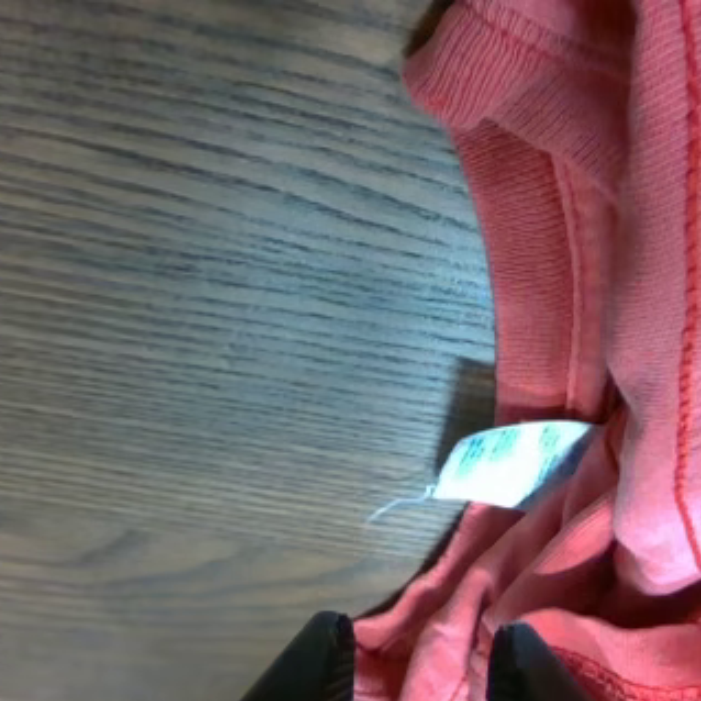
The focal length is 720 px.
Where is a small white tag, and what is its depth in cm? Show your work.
Location: (508, 460)
Edge pixels: (447, 463), (576, 463)
Size in pixels = 576 - 447 = 129 px
True size ≈ 2.8 cm
Distance = focal length * true size / size in pixels = 720 * 2.8 / 129 = 15.6 cm
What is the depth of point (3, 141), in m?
0.114
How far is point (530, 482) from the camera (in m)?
0.161
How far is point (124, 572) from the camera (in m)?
0.199
